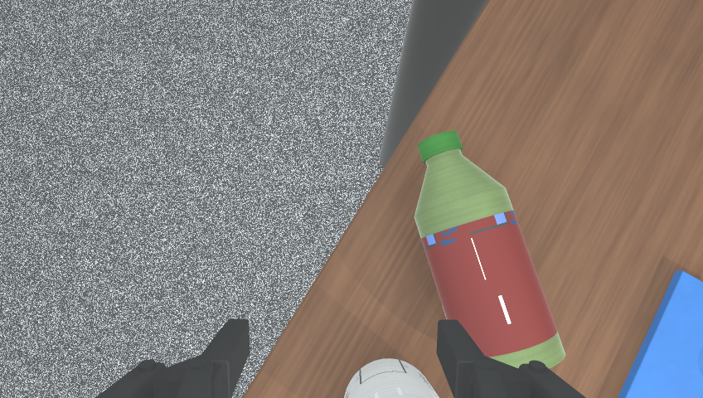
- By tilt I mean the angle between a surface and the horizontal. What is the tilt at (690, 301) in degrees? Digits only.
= 0
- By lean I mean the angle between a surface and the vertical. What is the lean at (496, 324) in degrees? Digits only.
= 70
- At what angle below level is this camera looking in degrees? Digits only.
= 80
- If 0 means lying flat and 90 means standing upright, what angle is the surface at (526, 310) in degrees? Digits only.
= 16
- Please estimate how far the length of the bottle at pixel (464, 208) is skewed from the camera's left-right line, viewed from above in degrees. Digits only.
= 74
